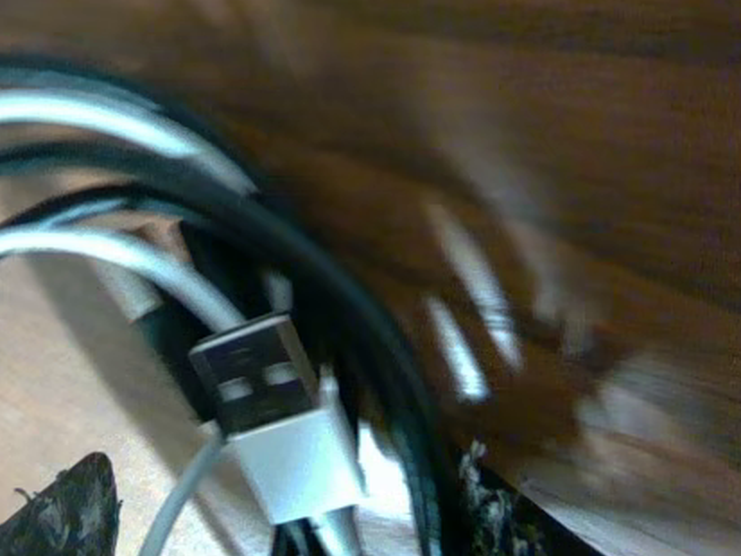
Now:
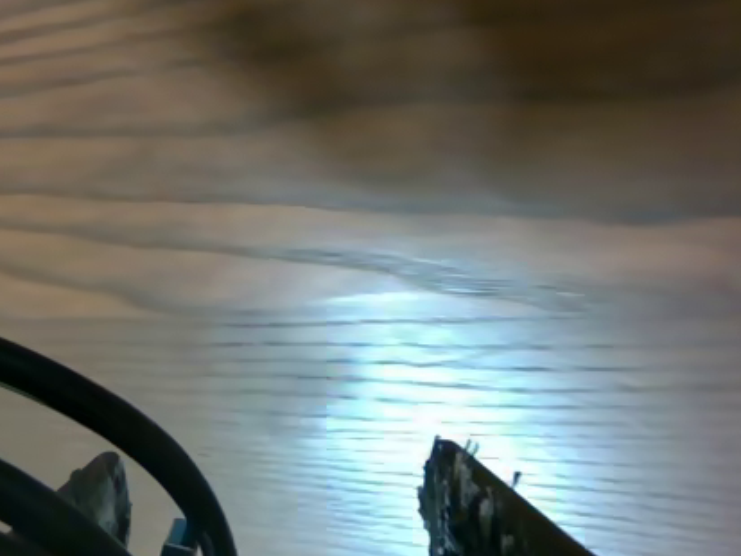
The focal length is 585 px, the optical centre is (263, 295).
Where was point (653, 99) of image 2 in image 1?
out of view
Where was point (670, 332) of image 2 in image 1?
out of view
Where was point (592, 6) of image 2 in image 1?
out of view
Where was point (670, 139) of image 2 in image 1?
out of view
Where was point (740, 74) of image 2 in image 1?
out of view
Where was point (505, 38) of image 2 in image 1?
out of view
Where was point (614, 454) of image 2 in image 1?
out of view
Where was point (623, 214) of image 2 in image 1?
out of view
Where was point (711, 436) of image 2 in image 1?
out of view
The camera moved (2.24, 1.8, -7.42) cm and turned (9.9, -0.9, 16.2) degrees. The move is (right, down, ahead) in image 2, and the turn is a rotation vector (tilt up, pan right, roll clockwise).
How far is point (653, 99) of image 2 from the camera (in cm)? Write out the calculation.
In image 1: out of view, so can't triangulate
Depth ≈ 11.5 cm
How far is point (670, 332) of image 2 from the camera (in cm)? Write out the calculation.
In image 1: out of view, so can't triangulate
Depth ≈ 12.8 cm
